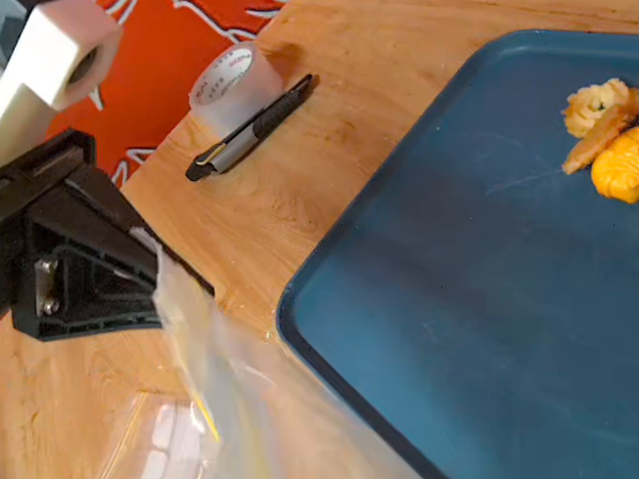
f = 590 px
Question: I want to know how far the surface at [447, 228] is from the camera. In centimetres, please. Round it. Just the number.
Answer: 39

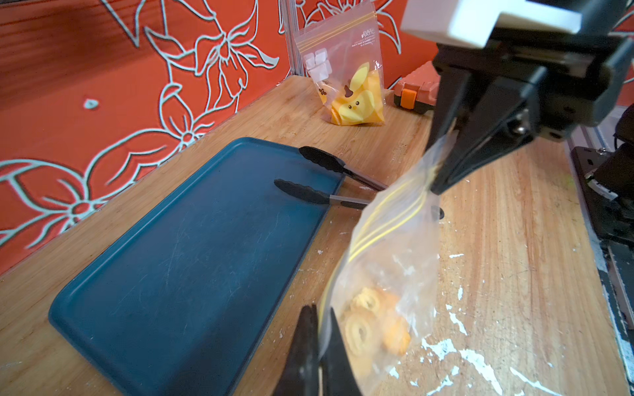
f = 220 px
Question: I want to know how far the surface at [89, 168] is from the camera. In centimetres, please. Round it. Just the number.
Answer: 40

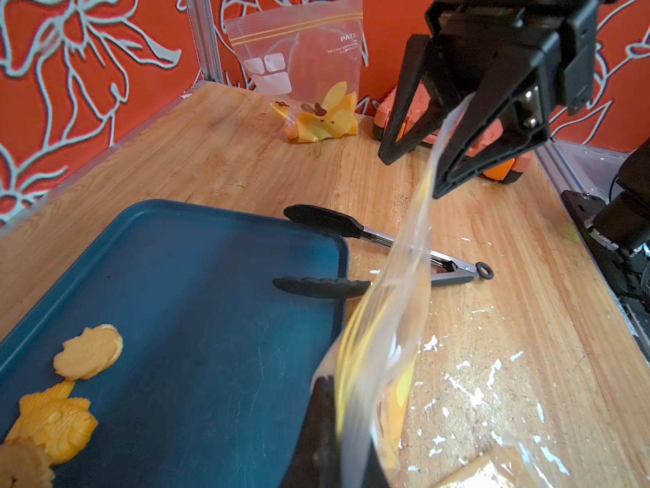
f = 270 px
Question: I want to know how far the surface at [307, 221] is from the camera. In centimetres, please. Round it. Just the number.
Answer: 33

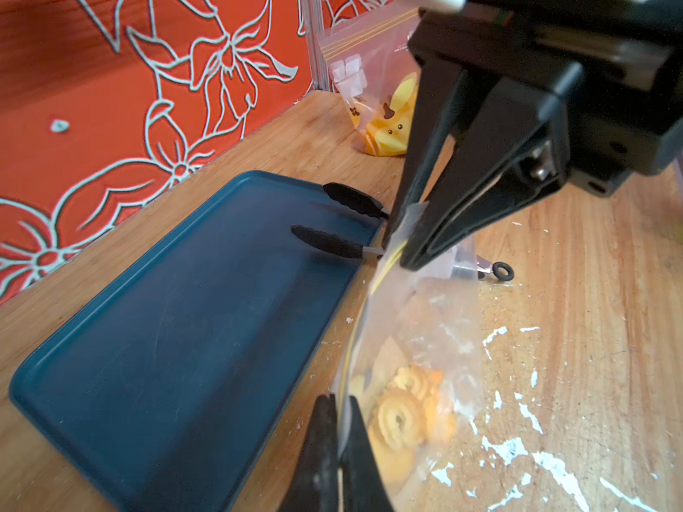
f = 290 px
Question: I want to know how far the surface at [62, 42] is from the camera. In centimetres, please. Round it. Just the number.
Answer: 36

